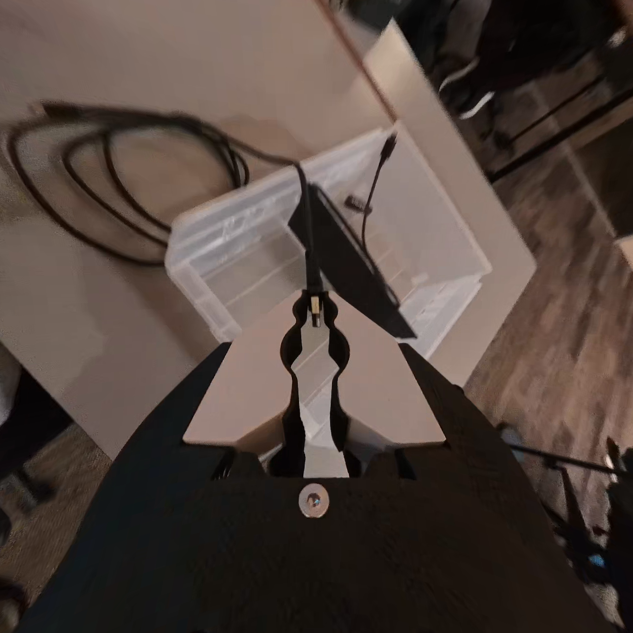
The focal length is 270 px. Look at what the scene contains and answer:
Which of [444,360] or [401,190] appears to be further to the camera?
[444,360]

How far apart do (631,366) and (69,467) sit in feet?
13.15

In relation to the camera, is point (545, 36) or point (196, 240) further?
point (545, 36)

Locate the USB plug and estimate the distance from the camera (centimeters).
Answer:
[316, 312], 13.7 centimeters

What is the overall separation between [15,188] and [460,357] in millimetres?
555

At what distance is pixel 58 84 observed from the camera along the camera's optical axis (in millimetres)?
253

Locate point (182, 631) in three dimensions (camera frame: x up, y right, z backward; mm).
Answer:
(-44, -19, -37)

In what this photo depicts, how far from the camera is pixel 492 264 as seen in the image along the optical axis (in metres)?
0.52

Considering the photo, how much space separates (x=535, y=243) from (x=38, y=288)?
109.27 inches

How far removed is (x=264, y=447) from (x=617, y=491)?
192.2cm

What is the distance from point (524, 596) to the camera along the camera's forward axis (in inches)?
1.55

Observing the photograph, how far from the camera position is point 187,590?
0.04m

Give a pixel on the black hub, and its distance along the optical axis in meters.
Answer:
(346, 270), 0.303 meters

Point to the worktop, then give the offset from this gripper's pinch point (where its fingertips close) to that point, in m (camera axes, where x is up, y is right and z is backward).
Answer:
(85, 291), offset (0.009, -0.201, -0.079)

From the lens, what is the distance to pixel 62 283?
0.23m

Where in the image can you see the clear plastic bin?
[219,239]

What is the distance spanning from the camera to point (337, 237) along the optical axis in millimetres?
280

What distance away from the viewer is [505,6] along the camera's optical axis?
1188 mm

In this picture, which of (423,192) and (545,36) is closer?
(423,192)

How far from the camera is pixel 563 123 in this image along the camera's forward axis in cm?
270.5

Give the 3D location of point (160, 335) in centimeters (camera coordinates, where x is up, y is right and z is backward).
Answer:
(-1.8, -14.7, -25.1)
